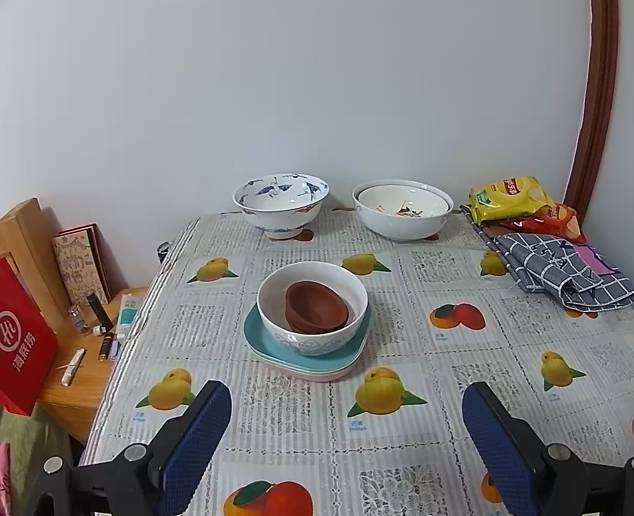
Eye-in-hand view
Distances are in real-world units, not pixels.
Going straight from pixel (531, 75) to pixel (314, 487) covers 86.5 cm.
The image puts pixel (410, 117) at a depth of 62.4 cm.
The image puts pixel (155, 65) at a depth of 54.0 cm.
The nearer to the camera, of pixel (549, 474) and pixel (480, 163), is pixel (549, 474).
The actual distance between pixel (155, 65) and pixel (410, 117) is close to 55.6 cm.
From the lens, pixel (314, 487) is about 23.9 cm away.
